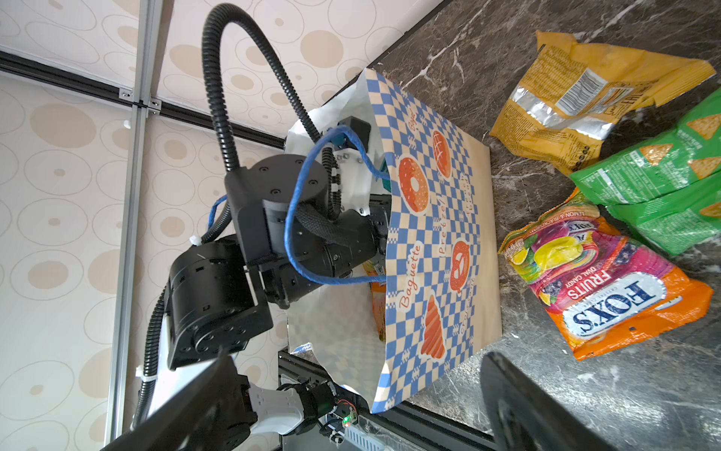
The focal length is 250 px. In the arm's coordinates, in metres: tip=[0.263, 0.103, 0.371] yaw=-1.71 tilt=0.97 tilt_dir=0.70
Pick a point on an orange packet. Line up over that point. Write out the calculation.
Orange packet: at (614, 295)
Spot straight below the gripper: (550, 288)
Error right in the picture ≈ 0.057 m
Error up in the picture ≈ -0.002 m
Picture right, in the arm's axes = (cos(yaw), sin(yaw)) = (cos(-1.71), sin(-1.71)) = (-0.139, -0.990)
Picture up, in the arm's axes = (-sin(yaw), cos(yaw)) = (0.990, -0.139)
Move = error right · picture right + error up · picture up = 0.057 · (-0.139, -0.990) + (-0.002) · (0.990, -0.139) = (-0.010, -0.056) m
New position = tip + move = (0.263, 0.103) + (-0.010, -0.056) = (0.253, 0.047) m
Length of the move = √((-0.010)² + (-0.056)²) = 0.057 m
Already lined up (within 0.02 m)? 0.057 ≥ 0.02, so no
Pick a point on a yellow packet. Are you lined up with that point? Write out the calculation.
Yellow packet: at (584, 83)
Spot straight below the gripper: (550, 288)
Error right in the picture ≈ 0.053 m
Error up in the picture ≈ 0.222 m
Picture right, in the arm's axes = (cos(yaw), sin(yaw)) = (cos(-1.71), sin(-1.71)) = (-0.139, -0.990)
Picture up, in the arm's axes = (-sin(yaw), cos(yaw)) = (0.990, -0.139)
Move = error right · picture right + error up · picture up = 0.053 · (-0.139, -0.990) + 0.222 · (0.990, -0.139) = (0.212, -0.083) m
New position = tip + move = (0.263, 0.103) + (0.212, -0.083) = (0.475, 0.020) m
Length of the move = √(0.212² + (-0.083)²) = 0.228 m
Lined up (within 0.02 m)? 0.228 ≥ 0.02, so no
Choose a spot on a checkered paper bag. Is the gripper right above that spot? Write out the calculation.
Checkered paper bag: at (441, 264)
Spot straight below the gripper: (550, 288)
Error right in the picture ≈ -0.056 m
Error up in the picture ≈ 0.032 m
Picture right, in the arm's axes = (cos(yaw), sin(yaw)) = (cos(-1.71), sin(-1.71)) = (-0.139, -0.990)
Picture up, in the arm's axes = (-sin(yaw), cos(yaw)) = (0.990, -0.139)
Move = error right · picture right + error up · picture up = -0.056 · (-0.139, -0.990) + 0.032 · (0.990, -0.139) = (0.039, 0.051) m
New position = tip + move = (0.263, 0.103) + (0.039, 0.051) = (0.302, 0.154) m
Length of the move = √(0.039² + 0.051²) = 0.064 m
Lined up (within 0.02 m)? 0.064 ≥ 0.02, so no
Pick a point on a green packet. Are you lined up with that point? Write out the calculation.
Green packet: at (634, 176)
Spot straight below the gripper: (550, 288)
Error right in the picture ≈ 0.082 m
Error up in the picture ≈ 0.112 m
Picture right, in the arm's axes = (cos(yaw), sin(yaw)) = (cos(-1.71), sin(-1.71)) = (-0.139, -0.990)
Picture up, in the arm's axes = (-sin(yaw), cos(yaw)) = (0.990, -0.139)
Move = error right · picture right + error up · picture up = 0.082 · (-0.139, -0.990) + 0.112 · (0.990, -0.139) = (0.099, -0.097) m
New position = tip + move = (0.263, 0.103) + (0.099, -0.097) = (0.362, 0.006) m
Length of the move = √(0.099² + (-0.097)²) = 0.139 m
Lined up (within 0.02 m)? 0.139 ≥ 0.02, so no
